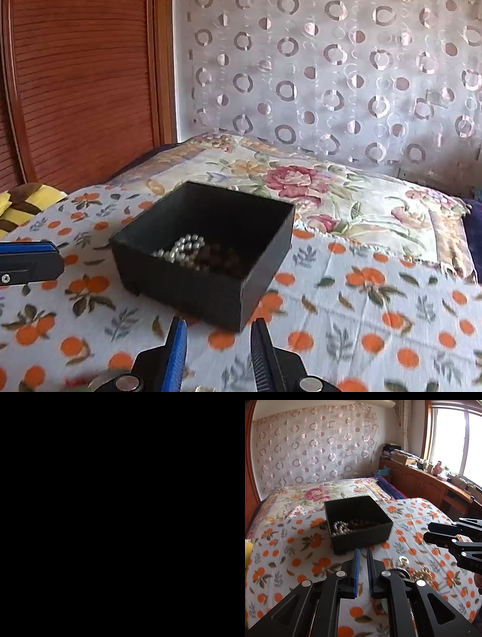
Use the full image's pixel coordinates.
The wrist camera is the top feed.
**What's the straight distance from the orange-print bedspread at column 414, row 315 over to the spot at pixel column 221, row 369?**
roughly 18.5 centimeters

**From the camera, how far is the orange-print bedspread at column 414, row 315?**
roughly 22.9 centimeters

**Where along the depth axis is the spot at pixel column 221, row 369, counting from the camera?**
roughly 18.4 centimeters

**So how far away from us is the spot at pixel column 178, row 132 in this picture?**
roughly 245.2 centimeters

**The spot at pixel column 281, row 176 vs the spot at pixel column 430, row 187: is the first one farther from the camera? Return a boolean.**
false

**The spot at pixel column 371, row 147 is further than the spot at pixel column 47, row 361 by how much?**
roughly 174.9 centimeters

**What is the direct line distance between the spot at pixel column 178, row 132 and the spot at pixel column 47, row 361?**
roughly 240.5 centimeters

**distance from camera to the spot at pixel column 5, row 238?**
roughly 32.4 centimeters

